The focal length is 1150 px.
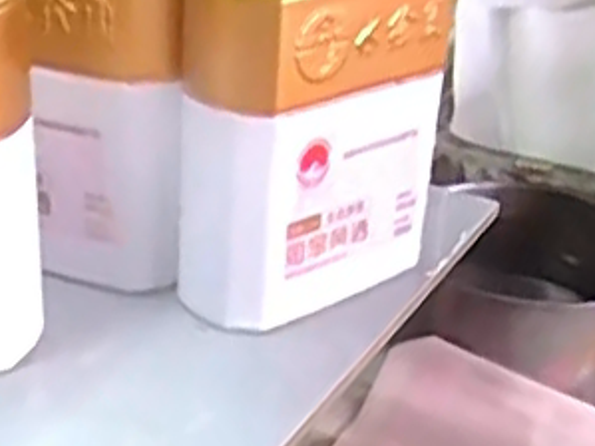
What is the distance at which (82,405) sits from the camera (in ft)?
1.54

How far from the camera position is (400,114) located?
1.489 ft

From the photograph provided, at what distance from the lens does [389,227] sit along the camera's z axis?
47.5cm

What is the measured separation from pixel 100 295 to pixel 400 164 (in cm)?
13.2

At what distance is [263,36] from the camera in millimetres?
397

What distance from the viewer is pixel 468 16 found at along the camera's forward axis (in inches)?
32.99

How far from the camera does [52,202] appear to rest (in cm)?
46.1

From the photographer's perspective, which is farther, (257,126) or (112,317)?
(112,317)

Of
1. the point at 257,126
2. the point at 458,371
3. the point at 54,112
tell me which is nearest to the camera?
the point at 257,126

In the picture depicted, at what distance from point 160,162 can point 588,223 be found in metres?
0.31

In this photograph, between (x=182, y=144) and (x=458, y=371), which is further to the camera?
(x=458, y=371)

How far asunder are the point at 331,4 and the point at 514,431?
0.26 m

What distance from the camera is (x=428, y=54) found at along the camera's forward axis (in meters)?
0.46

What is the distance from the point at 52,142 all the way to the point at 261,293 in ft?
0.34

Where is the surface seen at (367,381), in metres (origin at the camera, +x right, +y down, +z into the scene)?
(0.038, 0.086, 0.627)

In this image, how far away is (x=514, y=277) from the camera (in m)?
0.68

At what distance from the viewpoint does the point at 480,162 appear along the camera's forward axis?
0.70 meters

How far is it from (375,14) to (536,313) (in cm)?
20.8

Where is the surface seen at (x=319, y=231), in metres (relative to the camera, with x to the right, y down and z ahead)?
(0.008, 0.003, 0.444)

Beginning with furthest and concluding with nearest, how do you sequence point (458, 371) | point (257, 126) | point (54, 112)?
point (458, 371), point (54, 112), point (257, 126)

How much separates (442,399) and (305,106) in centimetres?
22.3

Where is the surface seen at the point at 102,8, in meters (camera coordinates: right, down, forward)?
(-0.071, -0.078, 0.420)
